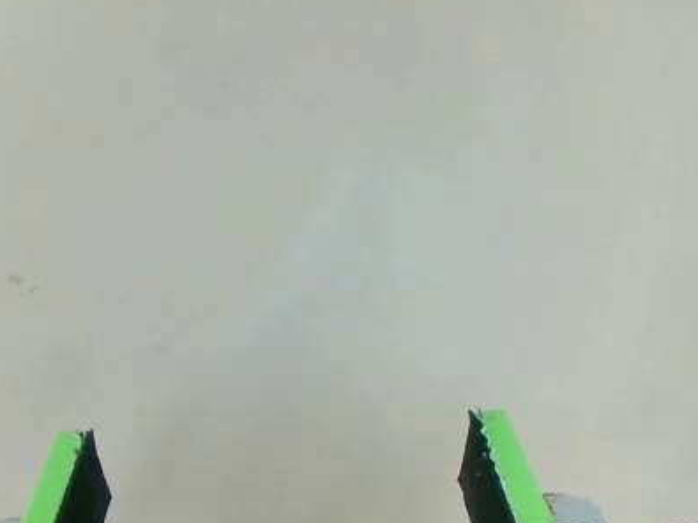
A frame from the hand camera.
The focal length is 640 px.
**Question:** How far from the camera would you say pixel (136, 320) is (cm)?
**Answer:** 32.8 cm

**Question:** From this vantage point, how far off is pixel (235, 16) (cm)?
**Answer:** 35.6 cm

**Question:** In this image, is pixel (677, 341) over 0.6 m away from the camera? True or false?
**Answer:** false

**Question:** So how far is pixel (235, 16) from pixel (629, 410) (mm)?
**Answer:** 322 mm

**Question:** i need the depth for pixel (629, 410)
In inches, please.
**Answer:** 13.2 in

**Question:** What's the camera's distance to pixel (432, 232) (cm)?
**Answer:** 34.4 cm

